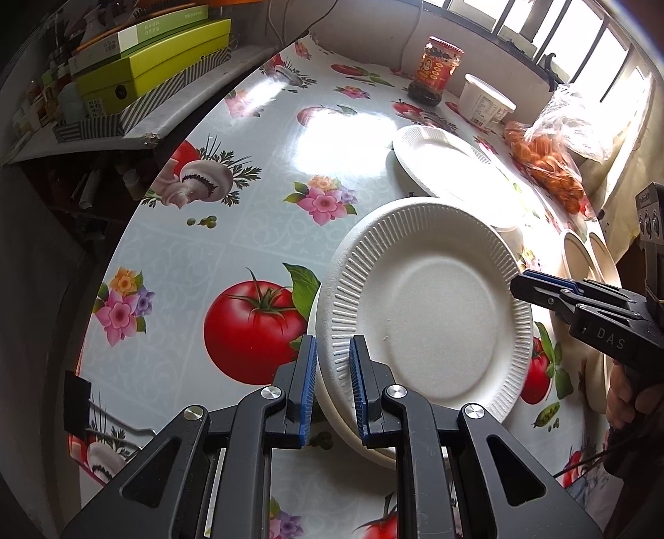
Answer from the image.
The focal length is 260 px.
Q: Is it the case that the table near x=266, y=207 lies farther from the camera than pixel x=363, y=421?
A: Yes
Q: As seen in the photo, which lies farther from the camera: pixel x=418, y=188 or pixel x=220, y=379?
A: pixel x=418, y=188
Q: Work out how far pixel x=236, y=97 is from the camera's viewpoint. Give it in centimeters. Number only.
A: 23.6
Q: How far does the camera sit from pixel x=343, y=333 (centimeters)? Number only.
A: 13.1
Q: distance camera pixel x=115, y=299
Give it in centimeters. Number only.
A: 13.7
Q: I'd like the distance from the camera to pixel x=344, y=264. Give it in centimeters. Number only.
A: 13.8
